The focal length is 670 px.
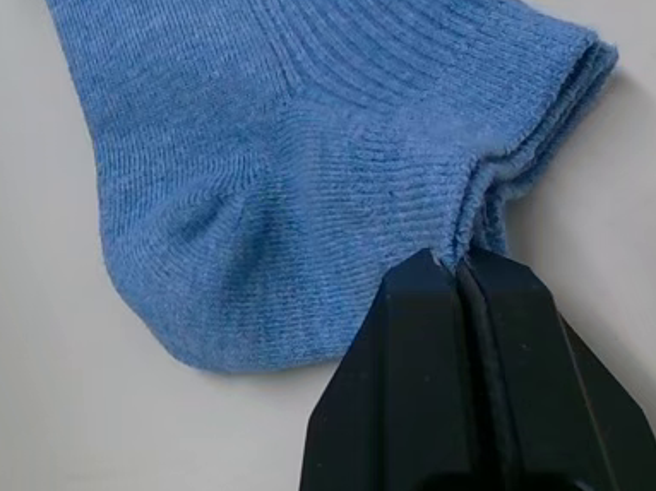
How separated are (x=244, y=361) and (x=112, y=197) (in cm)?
4.3

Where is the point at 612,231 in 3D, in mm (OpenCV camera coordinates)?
(47, -2, 107)

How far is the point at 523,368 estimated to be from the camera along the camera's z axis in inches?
2.54

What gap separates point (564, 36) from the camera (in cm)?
10.8

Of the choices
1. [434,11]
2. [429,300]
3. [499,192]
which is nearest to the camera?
[429,300]

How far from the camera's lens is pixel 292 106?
129mm

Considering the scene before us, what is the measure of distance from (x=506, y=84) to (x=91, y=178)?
94 millimetres

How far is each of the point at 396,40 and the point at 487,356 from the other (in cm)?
7.8

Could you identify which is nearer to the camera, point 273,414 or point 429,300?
point 429,300

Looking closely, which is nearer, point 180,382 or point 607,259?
point 607,259

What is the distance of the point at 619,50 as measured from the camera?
0.112 meters

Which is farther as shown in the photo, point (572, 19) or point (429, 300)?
point (572, 19)

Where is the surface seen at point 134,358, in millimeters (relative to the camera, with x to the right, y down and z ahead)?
(-37, 22, 135)

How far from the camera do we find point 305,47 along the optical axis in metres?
0.135

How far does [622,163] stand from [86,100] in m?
0.108

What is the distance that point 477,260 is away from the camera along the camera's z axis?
0.299ft

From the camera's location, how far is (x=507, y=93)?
0.110 meters

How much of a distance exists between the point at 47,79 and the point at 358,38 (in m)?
0.086

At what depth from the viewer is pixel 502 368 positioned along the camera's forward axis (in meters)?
0.065

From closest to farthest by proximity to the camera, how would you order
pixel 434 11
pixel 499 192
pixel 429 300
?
1. pixel 429 300
2. pixel 499 192
3. pixel 434 11

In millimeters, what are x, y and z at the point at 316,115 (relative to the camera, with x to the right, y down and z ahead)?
(-2, -24, 124)

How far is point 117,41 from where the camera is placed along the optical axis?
5.74 inches

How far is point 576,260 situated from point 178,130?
3.17 inches
